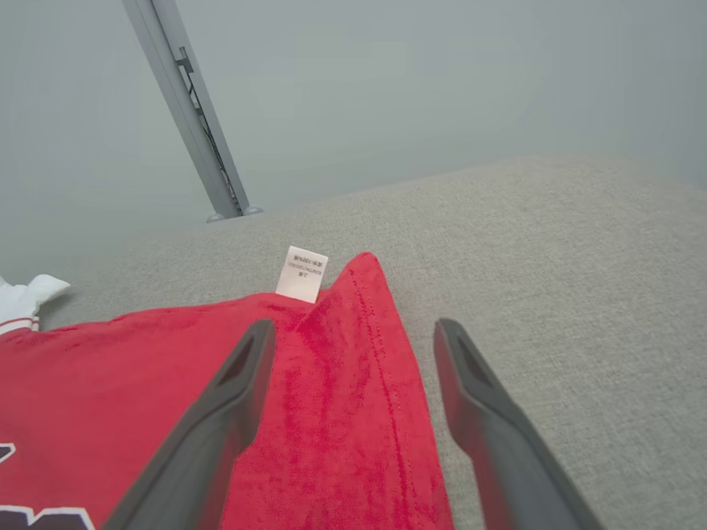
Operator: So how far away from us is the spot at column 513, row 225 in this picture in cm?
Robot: 29.5 centimeters.
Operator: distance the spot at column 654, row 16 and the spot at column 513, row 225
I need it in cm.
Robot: 56.2 centimeters.
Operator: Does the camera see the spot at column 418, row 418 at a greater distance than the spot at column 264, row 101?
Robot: Nope.
